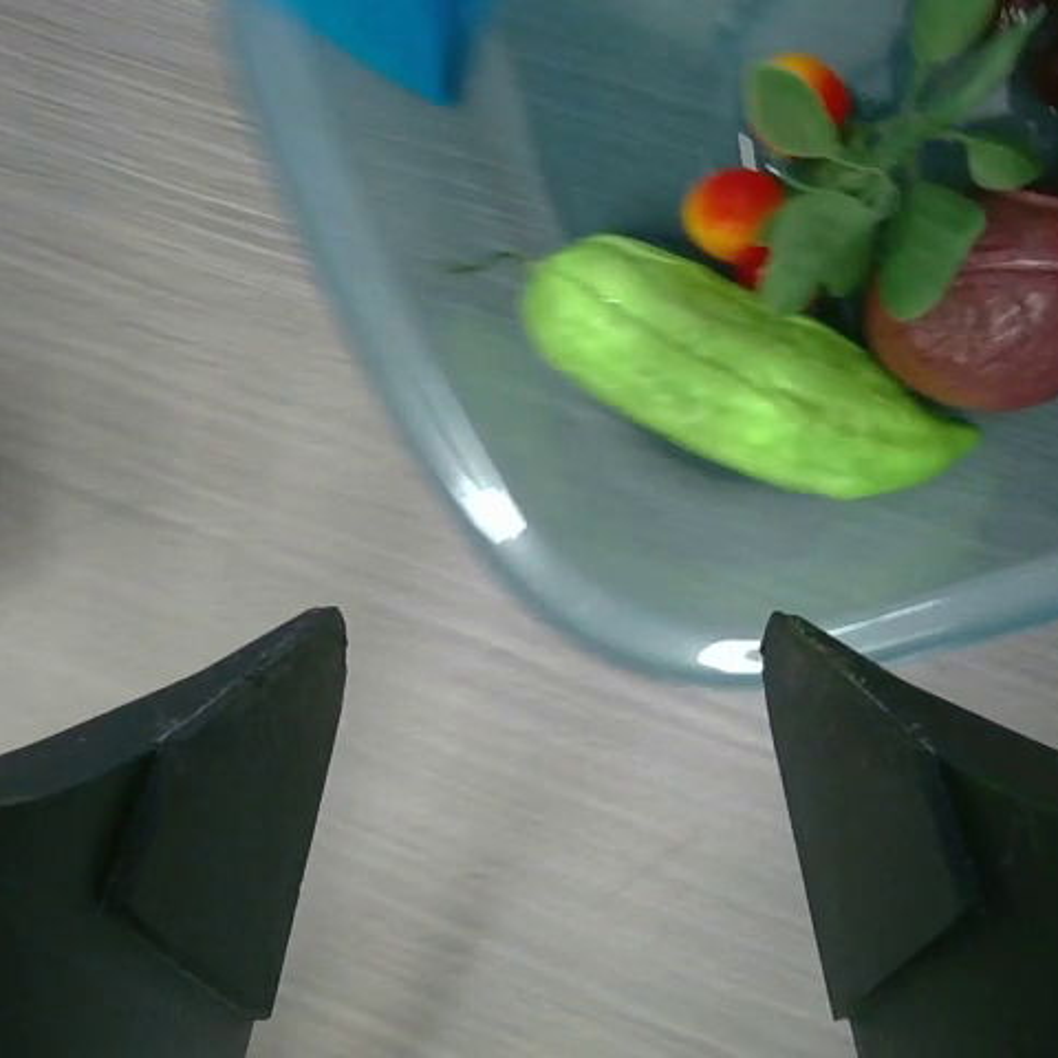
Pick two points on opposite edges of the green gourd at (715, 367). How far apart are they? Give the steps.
True size ≈ 12.1 cm
Edges: (527, 275), (934, 475)
Size in pixels = √((934 − 527)² + (475 − 275)²) = 453 px
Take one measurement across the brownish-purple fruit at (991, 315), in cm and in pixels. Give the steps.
True size ≈ 5.2 cm
Edges: (991, 195), (991, 411)
Size in pixels = 411 − 195 = 216 px
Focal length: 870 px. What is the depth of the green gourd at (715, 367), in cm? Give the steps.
Distance = focal length × true size ÷ size in pixels = 870 × 12.1 ÷ 453 = 23.2 cm
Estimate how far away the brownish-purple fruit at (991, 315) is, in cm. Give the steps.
Distance = focal length × true size ÷ size in pixels = 870 × 5.2 ÷ 216 = 20.9 cm
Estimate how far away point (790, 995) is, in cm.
33.3
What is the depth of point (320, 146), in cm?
27.7
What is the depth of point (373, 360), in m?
0.294
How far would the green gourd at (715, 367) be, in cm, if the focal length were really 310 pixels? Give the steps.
Distance = focal length × true size ÷ size in pixels = 310 × 12.1 ÷ 453 = 8.3 cm
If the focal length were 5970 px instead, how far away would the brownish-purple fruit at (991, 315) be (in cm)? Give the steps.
Distance = focal length × true size ÷ size in pixels = 5970 × 5.2 ÷ 216 = 143.7 cm
